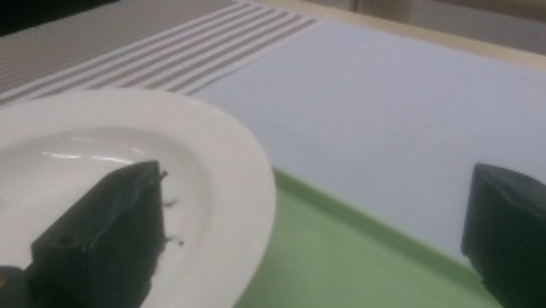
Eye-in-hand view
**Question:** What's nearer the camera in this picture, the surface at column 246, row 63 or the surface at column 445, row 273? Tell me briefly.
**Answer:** The surface at column 445, row 273.

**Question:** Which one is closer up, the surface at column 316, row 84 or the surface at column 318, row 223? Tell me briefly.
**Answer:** Closer: the surface at column 318, row 223

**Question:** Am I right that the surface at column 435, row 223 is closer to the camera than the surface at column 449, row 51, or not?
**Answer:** yep

